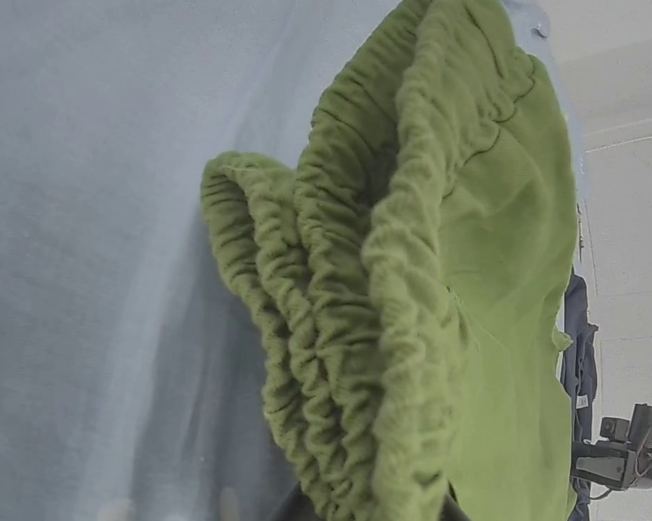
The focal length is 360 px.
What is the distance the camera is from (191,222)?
3.82 inches

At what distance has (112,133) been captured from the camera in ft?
0.27

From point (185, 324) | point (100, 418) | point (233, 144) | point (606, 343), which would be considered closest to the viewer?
point (100, 418)

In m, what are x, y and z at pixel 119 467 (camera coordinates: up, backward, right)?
(-0.046, -0.070, -0.048)

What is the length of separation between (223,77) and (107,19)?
0.131 feet

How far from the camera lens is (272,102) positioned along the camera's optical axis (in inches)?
4.99

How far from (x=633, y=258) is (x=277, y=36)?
3.856 feet

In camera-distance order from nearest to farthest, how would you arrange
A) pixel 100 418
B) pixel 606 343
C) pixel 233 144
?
pixel 100 418, pixel 233 144, pixel 606 343

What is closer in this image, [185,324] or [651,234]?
[185,324]

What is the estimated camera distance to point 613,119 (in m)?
1.04

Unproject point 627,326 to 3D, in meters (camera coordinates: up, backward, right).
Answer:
(-0.177, -0.806, 0.838)

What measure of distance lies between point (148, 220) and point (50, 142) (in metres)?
0.03

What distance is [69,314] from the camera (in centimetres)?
7.1

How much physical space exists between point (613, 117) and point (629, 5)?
0.58m

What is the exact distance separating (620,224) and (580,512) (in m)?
0.88

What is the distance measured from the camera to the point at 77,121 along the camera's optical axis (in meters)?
0.08

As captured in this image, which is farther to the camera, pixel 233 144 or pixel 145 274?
pixel 233 144

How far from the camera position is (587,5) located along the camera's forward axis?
3.595 feet

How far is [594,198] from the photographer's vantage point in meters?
1.03

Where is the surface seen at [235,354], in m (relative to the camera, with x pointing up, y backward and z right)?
(-0.026, -0.100, -0.026)

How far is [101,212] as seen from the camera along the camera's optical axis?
7.9 cm

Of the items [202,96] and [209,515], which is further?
[202,96]

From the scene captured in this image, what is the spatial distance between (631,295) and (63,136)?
120.1cm
